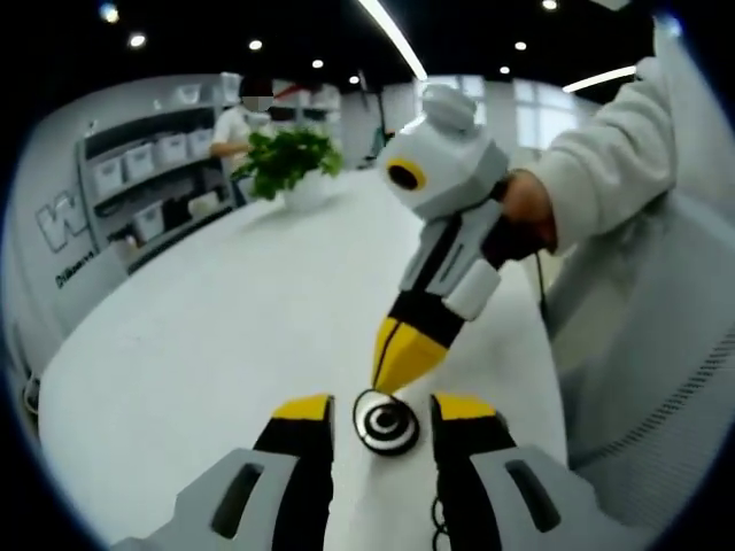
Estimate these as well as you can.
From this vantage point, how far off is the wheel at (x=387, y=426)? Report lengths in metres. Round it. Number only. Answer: 0.14
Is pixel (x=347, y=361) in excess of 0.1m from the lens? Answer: Yes.
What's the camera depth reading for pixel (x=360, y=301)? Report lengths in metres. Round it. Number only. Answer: 0.30
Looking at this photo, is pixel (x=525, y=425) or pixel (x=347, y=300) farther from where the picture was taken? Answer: pixel (x=347, y=300)
